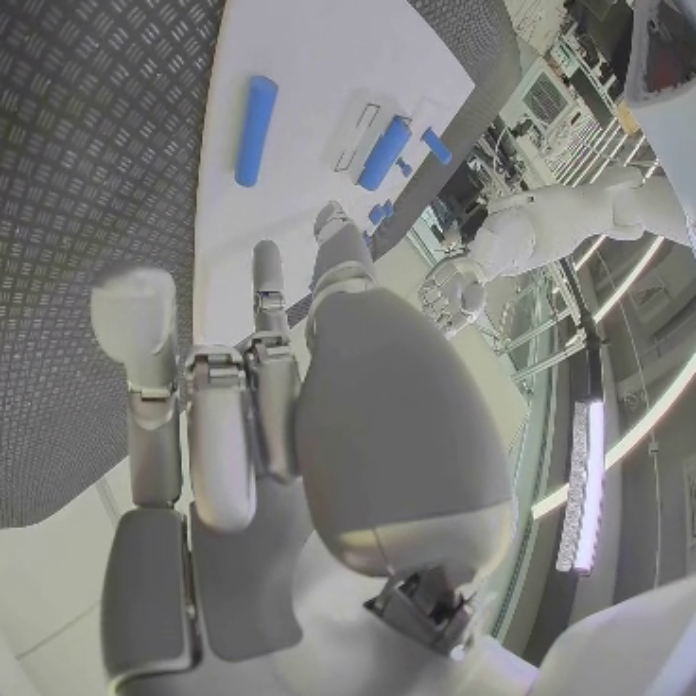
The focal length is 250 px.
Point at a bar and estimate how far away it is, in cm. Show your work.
Location: (260, 129)
Opposite edges: (245, 186), (264, 78)
Size in pixels = √((264 − 245)² + (186 − 78)²) = 110 px
Physical size ≈ 5.0 cm
Distance = focal length × physical size ÷ size in pixels = 250 × 5.0 ÷ 110 = 11.4 cm
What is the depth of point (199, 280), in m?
0.199
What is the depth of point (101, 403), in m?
0.201
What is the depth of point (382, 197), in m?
0.365
